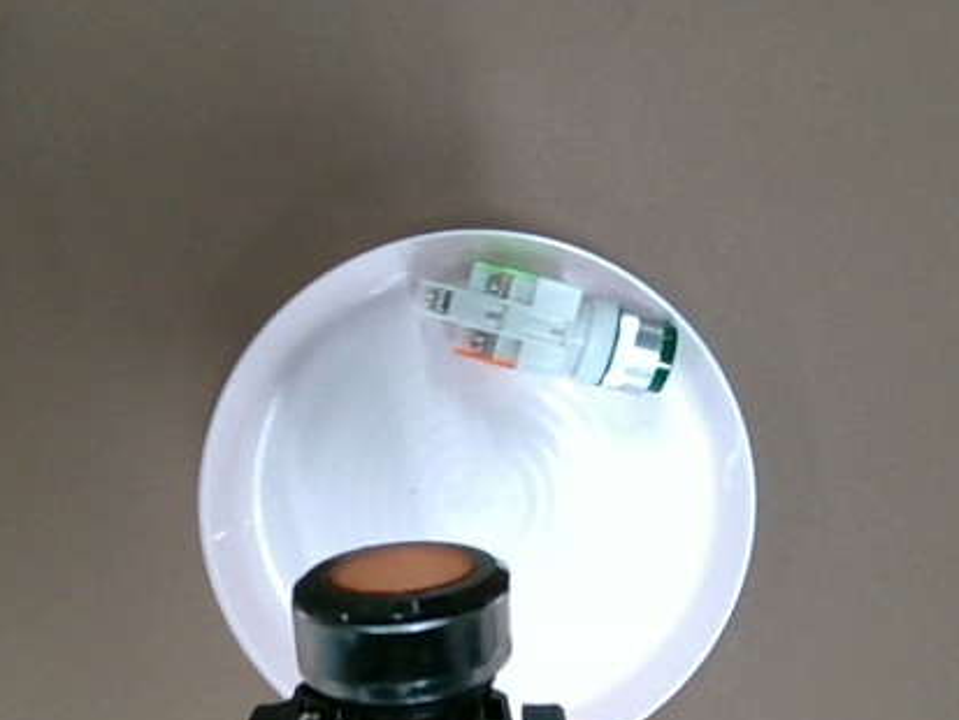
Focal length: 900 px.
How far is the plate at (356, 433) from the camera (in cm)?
30.2
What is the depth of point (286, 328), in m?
0.294
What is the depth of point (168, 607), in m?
0.320
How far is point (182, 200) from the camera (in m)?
0.302
